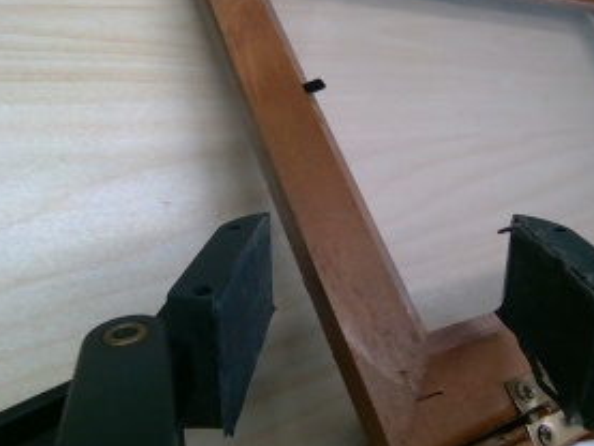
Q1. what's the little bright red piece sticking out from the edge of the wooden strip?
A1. it's black, not red; looks like a small tab

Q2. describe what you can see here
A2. a dark two-fingered gripper is open over a brown wooden frame, with one finger on each side of a long strip of it. the frame sits on a pale surface with visible wood grain. there's some brass-coloured metal hardware with screws near the bottom right.

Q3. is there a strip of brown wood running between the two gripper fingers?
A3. yes, there is

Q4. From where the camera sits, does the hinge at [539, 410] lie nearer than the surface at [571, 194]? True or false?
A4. true

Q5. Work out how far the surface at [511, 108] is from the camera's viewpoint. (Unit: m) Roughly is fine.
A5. 0.22

